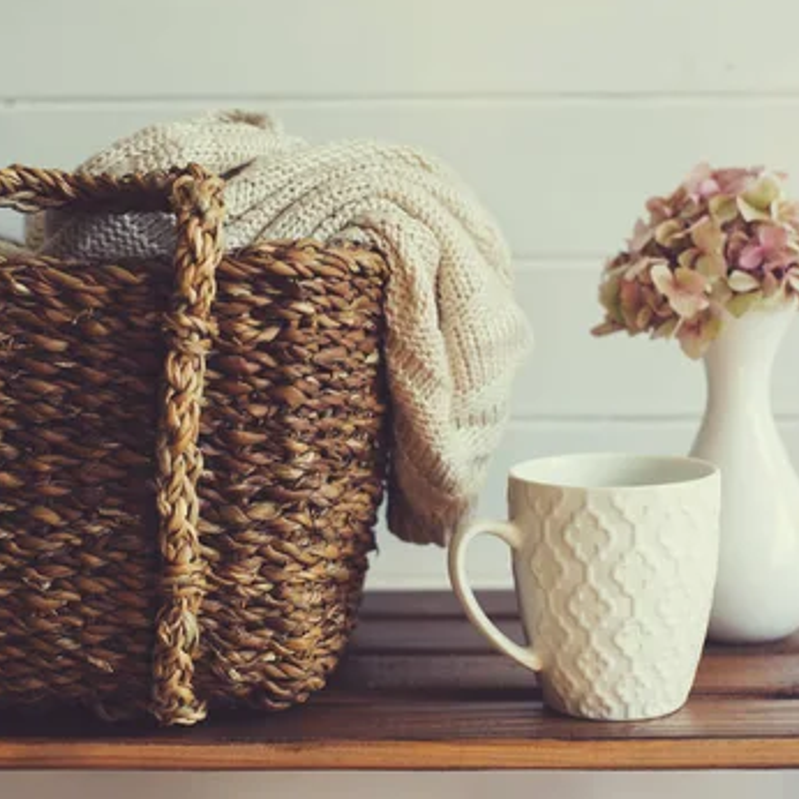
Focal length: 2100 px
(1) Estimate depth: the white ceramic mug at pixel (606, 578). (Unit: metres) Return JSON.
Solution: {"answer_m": 0.857}
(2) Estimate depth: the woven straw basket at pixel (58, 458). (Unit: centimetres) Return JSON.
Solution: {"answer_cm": 83.6}
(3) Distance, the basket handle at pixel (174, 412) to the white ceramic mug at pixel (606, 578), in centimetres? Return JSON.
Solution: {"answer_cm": 19.1}
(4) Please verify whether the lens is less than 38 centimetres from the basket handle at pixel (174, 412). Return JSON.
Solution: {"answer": false}
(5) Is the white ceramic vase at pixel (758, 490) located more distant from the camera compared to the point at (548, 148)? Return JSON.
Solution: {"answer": false}
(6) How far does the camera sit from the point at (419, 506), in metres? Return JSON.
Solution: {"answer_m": 0.936}
